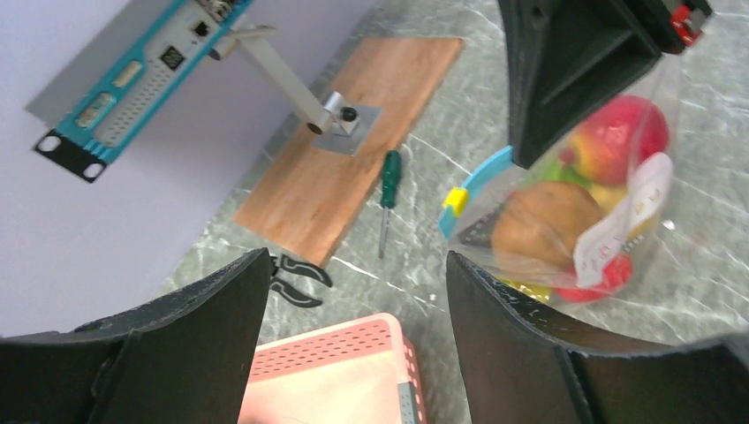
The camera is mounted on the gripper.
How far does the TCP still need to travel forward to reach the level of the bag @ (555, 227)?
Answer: The bag: 8.8cm.
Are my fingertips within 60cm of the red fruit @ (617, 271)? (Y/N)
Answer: Y
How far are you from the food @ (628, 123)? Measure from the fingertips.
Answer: Approximately 25.0cm.
